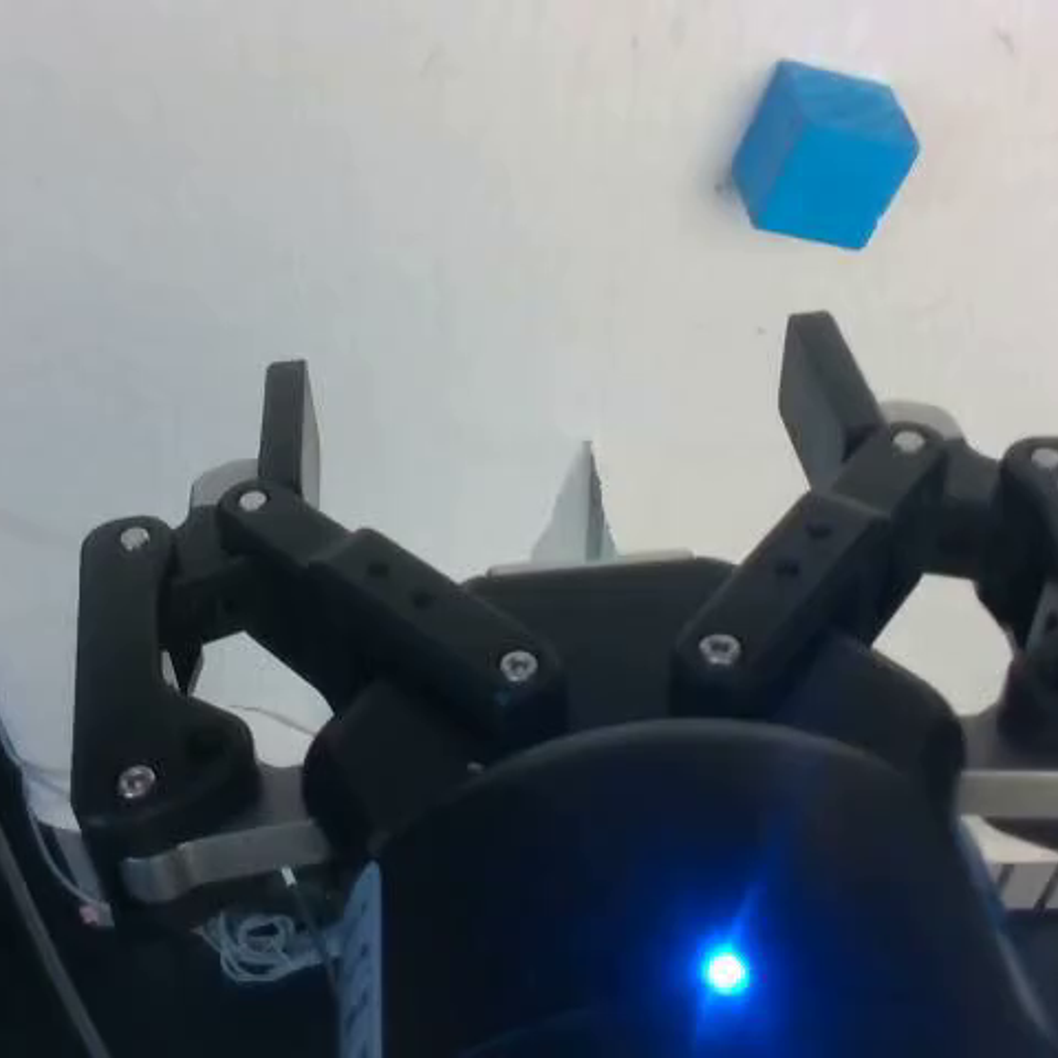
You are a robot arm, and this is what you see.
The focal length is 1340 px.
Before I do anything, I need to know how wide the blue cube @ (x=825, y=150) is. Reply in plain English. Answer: Looks like 6.9 cm.
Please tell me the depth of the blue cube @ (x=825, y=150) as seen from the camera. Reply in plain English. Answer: Its depth is about 51.5 cm.
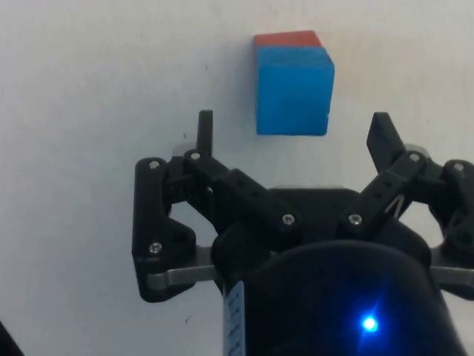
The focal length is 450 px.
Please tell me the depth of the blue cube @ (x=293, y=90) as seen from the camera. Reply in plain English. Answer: Its depth is about 29.3 cm.
